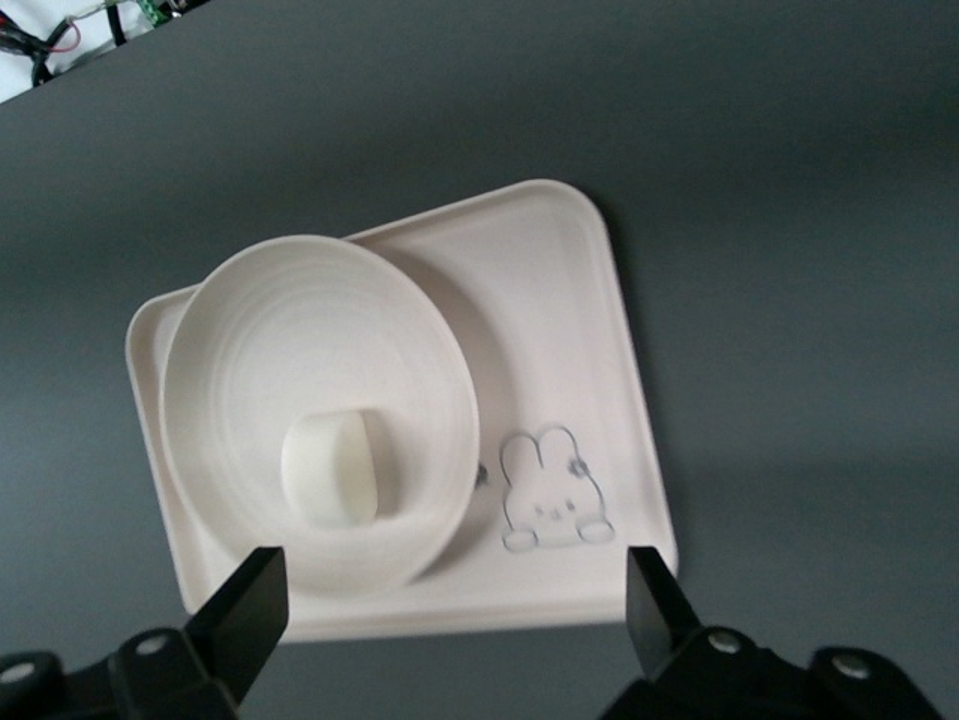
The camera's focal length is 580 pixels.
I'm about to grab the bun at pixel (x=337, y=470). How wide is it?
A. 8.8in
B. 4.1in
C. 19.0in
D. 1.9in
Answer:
D.
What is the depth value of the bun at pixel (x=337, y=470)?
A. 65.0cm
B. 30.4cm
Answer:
B.
